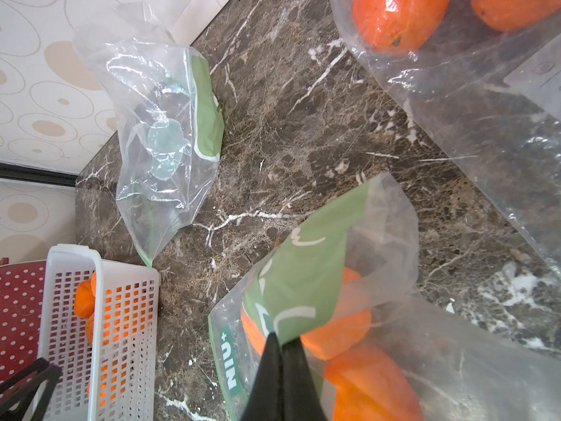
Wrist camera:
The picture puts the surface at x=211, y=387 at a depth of 32.8 centimetres.
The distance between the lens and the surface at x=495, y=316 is 16.8 centimetres.
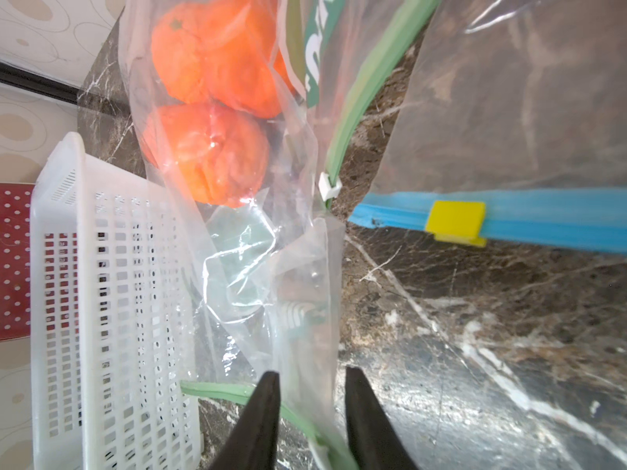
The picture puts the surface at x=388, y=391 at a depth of 16.1 centimetres.
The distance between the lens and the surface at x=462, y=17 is 13.6 centimetres.
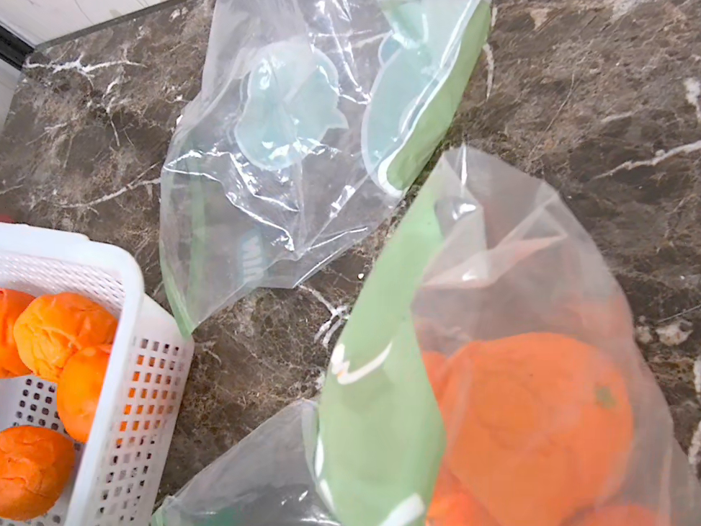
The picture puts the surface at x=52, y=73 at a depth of 69.7 centimetres.
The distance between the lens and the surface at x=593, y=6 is 32.6 centimetres.
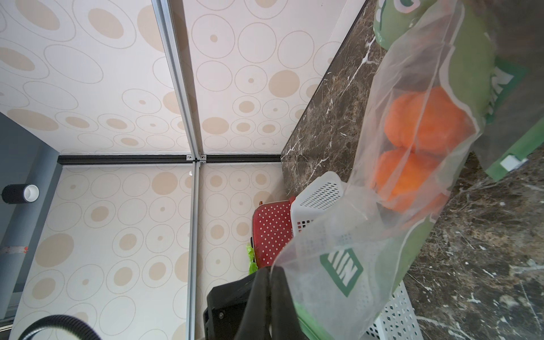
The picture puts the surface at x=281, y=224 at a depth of 69.7 centimetres.
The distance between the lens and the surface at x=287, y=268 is 10.0 centimetres.
